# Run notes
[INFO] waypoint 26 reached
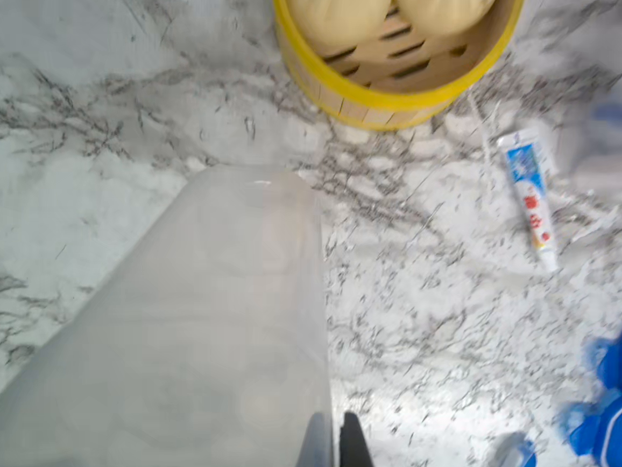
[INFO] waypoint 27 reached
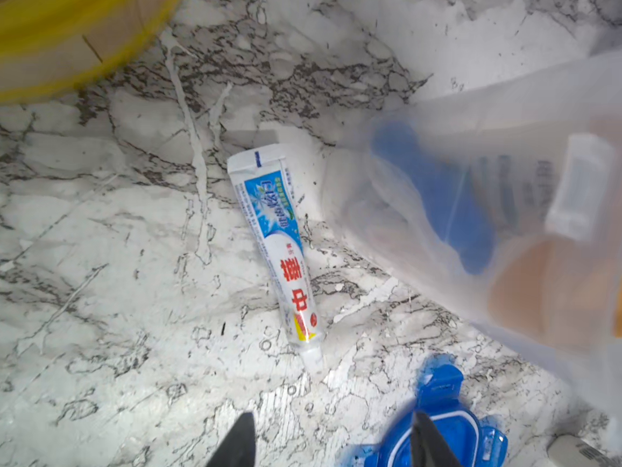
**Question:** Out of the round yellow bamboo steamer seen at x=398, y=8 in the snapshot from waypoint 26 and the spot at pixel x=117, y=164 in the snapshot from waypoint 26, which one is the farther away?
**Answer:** I'd go with the spot at pixel x=117, y=164 in the snapshot from waypoint 26.

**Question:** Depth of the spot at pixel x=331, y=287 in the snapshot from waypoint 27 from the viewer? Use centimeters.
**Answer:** About 18.8 centimeters.

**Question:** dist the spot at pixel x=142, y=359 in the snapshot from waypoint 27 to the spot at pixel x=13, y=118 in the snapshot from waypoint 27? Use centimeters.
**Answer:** Roughly 9.9 centimeters in a straight line.

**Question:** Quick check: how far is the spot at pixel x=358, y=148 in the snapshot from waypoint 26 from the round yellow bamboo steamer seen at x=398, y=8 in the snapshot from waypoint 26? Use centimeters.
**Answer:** About 9.3 centimeters apart.

